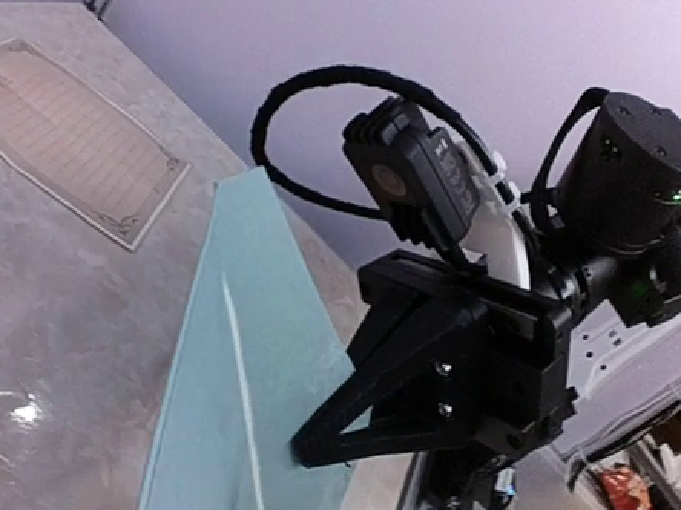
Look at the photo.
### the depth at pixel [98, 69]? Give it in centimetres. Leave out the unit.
57.7

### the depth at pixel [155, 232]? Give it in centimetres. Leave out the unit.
46.5

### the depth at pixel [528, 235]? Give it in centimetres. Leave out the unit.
20.4

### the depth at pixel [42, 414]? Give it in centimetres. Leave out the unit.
27.9

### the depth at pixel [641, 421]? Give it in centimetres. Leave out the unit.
70.1

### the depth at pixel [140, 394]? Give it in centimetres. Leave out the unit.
34.3

